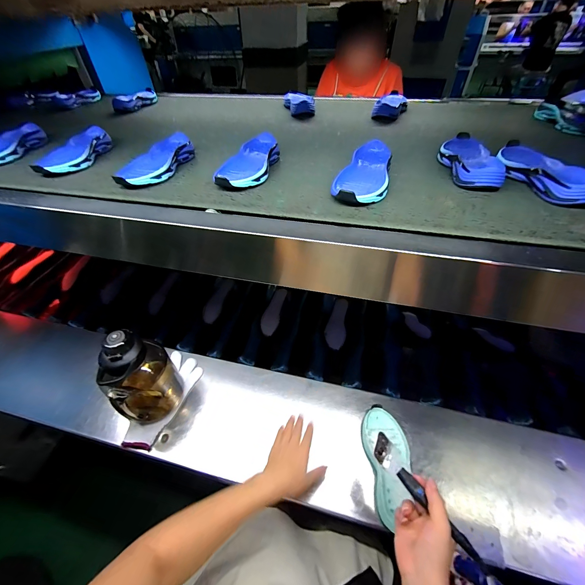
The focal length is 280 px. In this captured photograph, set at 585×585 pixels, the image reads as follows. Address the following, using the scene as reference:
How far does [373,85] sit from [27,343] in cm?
167.8

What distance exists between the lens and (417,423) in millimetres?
604

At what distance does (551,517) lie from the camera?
502 millimetres

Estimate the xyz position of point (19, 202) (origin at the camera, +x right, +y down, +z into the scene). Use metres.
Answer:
(-0.478, -0.159, 0.470)

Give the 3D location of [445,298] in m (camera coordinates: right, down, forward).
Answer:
(0.394, 0.015, 0.720)

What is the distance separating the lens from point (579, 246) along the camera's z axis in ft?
1.144

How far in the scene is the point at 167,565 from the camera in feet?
1.050

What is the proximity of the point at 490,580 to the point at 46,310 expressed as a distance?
1.302 meters

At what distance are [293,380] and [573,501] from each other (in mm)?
557

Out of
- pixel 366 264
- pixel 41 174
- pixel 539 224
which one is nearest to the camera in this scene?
pixel 539 224

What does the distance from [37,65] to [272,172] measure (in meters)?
1.037

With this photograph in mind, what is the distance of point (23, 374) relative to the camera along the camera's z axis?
2.493 feet

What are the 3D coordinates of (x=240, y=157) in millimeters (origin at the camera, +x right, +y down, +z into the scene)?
(-101, -265, 530)

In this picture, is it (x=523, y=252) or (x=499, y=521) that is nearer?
(x=523, y=252)

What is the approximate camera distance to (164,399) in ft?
1.944

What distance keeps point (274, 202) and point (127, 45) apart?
4.477 feet

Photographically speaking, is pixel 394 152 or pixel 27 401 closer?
pixel 394 152

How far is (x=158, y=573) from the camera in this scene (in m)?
0.313

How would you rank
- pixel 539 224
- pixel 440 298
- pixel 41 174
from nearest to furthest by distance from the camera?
pixel 539 224, pixel 41 174, pixel 440 298

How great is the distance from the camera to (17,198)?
18.58 inches

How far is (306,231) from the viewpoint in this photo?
37.0 cm

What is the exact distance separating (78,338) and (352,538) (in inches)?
35.47

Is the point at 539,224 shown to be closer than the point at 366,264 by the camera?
Yes
